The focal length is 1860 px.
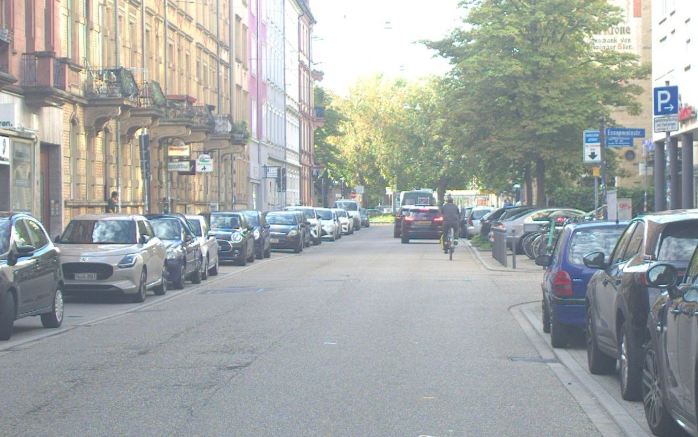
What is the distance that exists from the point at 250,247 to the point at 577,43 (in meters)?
18.7

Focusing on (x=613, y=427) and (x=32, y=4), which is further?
(x=32, y=4)

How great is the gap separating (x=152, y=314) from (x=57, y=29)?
2065 cm

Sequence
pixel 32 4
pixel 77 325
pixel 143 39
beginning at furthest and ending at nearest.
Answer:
1. pixel 143 39
2. pixel 32 4
3. pixel 77 325

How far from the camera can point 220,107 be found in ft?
255

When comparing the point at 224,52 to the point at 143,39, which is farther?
the point at 224,52

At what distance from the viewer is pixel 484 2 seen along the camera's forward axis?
66.0 meters

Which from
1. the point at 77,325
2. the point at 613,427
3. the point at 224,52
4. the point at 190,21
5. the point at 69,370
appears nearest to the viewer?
the point at 613,427

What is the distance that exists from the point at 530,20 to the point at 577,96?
309cm

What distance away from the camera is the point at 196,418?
13.1 meters

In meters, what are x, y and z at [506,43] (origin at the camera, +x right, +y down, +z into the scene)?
(5.36, -5.91, 63.46)

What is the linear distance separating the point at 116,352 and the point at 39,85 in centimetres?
2459

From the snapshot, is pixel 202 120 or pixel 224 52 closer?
pixel 202 120

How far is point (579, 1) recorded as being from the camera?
62.7 metres

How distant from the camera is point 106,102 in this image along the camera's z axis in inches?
2010

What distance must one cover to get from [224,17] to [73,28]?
32.6m

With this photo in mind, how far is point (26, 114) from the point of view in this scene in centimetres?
3756

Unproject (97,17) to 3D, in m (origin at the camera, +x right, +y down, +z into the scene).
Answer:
(-6.85, -5.45, 50.57)

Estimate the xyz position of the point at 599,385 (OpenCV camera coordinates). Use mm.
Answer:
(2212, 1464, 16480)

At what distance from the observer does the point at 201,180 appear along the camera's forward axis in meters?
71.8

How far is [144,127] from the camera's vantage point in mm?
58200

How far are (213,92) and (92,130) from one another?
25.0 meters

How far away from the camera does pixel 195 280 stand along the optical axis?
35714 millimetres
